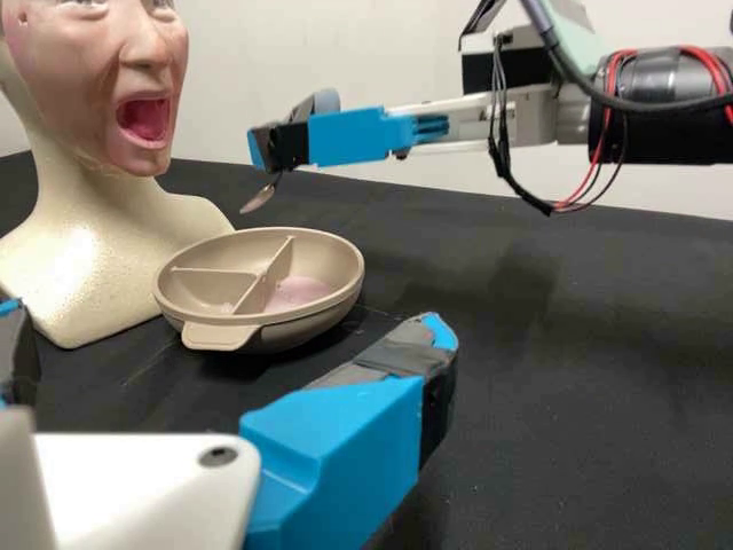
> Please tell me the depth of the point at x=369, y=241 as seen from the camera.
That's 57.9 centimetres.
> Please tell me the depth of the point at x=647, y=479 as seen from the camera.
That's 29.4 centimetres.
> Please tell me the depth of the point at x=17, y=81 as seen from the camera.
That's 38.4 centimetres.
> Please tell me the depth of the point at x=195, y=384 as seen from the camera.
That's 38.0 centimetres.
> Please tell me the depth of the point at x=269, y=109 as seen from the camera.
That's 79.4 centimetres.
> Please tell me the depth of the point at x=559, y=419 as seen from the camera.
That's 33.5 centimetres.
